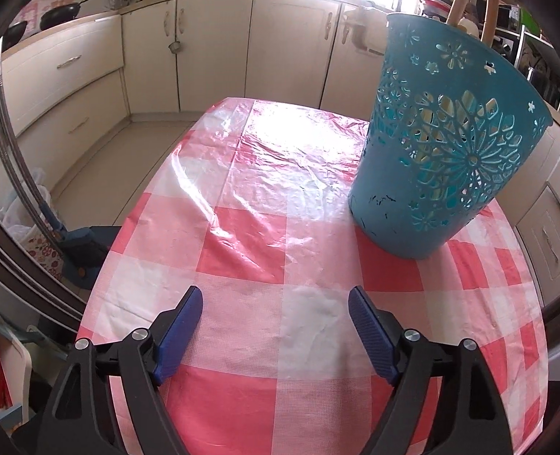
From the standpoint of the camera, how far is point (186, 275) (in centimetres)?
12.6

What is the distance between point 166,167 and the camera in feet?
0.589

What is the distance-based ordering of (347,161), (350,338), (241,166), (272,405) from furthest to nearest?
1. (347,161)
2. (241,166)
3. (350,338)
4. (272,405)

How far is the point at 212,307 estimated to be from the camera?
0.117m

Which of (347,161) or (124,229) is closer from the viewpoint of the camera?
(124,229)

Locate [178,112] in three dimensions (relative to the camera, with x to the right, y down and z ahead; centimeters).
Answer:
(-56.5, -64.8, 104.2)

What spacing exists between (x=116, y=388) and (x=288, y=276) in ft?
0.416

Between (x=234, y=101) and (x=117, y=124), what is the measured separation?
1.175 m

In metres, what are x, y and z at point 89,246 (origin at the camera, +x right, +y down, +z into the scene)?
(-0.399, 0.038, 0.341)

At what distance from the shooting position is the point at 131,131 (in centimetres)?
101.1

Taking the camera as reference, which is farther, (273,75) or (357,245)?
(273,75)

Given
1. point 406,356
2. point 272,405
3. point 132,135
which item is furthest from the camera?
point 132,135

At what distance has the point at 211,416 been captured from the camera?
78 millimetres

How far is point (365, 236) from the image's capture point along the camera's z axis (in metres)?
0.169

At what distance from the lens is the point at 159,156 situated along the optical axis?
2.903 feet

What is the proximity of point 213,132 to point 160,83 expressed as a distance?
1.085 metres

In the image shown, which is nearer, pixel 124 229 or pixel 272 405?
pixel 272 405

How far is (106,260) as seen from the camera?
0.118 m

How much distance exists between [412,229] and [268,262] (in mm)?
101

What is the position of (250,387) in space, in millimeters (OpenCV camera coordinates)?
(-14, 82, 92)

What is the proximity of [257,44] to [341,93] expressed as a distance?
454 mm

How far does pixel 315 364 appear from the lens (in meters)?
0.105
